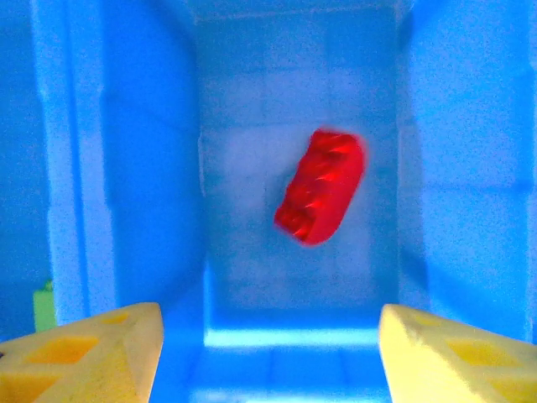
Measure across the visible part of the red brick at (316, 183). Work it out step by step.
Physical size ≈ 3.5 cm
Edges: (295, 173), (351, 200)
Size in pixels = √((351 - 295)² + (200 - 173)²) = 62 px
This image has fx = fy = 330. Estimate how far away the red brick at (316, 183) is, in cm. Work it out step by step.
Distance from the camera = focal length × physical size / size in pixels = 330 × 3.5 / 62 = 18.6 cm
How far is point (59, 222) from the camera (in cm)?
10.5
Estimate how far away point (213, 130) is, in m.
0.209
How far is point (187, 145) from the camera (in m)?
0.186
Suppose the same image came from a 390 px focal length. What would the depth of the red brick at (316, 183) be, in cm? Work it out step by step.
Distance from the camera = focal length × physical size / size in pixels = 390 × 3.5 / 62 = 22.0 cm
